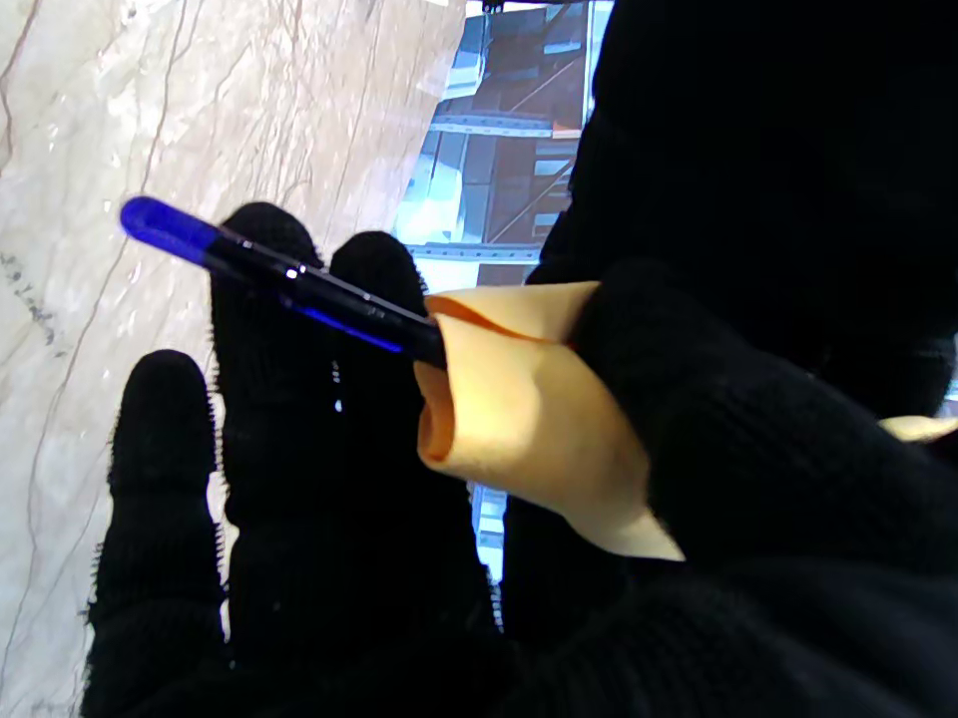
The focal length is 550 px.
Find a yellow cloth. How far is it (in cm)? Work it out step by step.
Pixel: (526, 432)
Opposite edges: (430, 467), (618, 408)
Size in pixels = sqrt((618 - 430)^2 + (467 - 408)^2) = 197 px
Actual size: about 2.9 cm
Distance = focal length * actual size / size in pixels = 550 * 2.9 / 197 = 8.1 cm
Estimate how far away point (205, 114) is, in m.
0.259
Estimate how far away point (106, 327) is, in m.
0.223
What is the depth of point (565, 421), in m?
0.077
